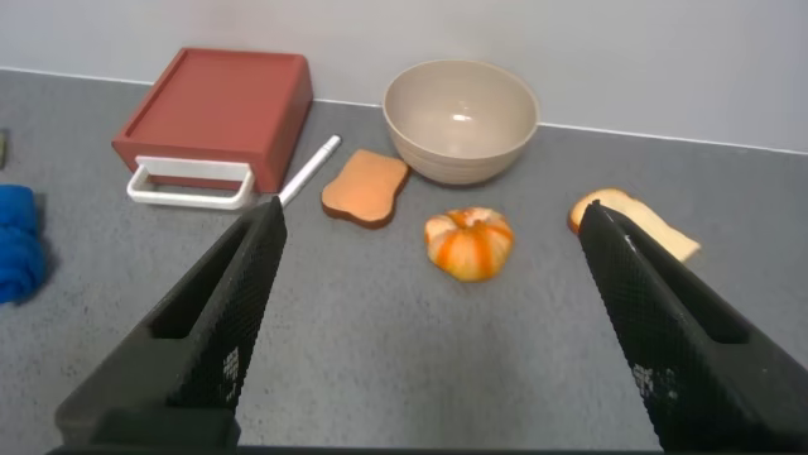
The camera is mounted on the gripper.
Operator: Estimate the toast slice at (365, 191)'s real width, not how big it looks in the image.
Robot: 8.4 centimetres
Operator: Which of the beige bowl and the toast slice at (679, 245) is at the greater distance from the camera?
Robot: the beige bowl
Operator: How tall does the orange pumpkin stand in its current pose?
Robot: 4.6 centimetres
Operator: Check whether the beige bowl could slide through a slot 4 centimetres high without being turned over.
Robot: no
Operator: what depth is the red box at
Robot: 54.8 centimetres
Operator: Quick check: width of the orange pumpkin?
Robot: 9.7 centimetres
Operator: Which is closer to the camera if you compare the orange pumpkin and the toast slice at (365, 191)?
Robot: the orange pumpkin
